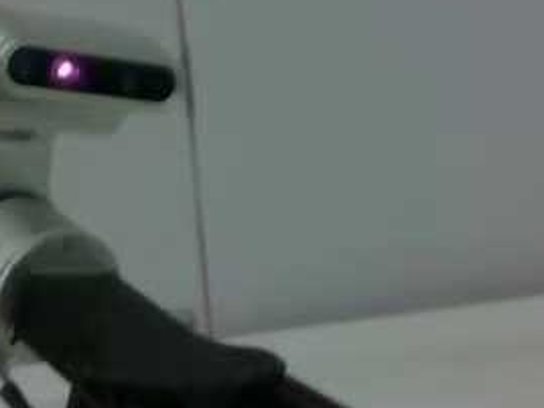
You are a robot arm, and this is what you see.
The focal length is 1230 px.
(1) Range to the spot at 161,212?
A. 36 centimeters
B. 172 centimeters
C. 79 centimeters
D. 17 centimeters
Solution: C.
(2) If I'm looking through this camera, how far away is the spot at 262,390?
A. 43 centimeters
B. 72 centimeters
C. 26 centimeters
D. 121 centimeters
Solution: A.
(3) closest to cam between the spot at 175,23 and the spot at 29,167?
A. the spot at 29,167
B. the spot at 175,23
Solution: A.
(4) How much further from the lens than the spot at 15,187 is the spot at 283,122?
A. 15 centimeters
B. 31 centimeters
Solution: B.
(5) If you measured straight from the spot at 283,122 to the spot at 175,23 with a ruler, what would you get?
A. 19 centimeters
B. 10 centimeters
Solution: B.
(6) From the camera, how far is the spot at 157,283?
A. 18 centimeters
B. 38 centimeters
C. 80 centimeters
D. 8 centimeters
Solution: C.
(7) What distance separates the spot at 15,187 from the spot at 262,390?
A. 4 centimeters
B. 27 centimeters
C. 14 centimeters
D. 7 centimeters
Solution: C.
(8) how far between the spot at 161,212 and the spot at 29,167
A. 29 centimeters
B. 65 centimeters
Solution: A.
